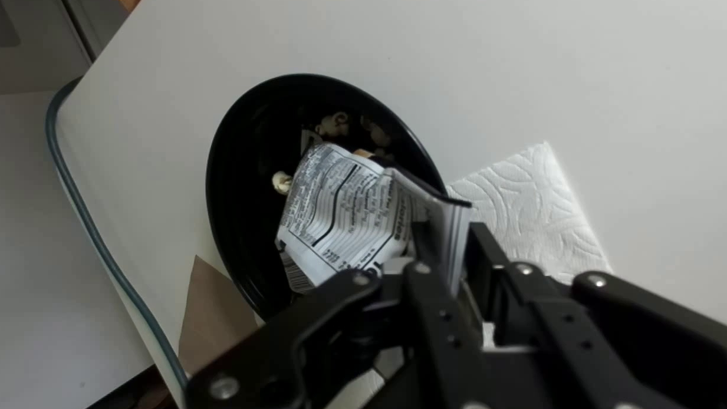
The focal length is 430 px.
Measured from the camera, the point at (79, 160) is 47.4 centimetres away.
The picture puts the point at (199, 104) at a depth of 35.5 centimetres.
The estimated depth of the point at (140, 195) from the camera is 43.7 centimetres.
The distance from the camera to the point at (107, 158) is 44.6 centimetres.
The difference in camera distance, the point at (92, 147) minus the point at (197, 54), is 11.5 centimetres.
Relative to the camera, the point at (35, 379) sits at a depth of 87.9 centimetres.
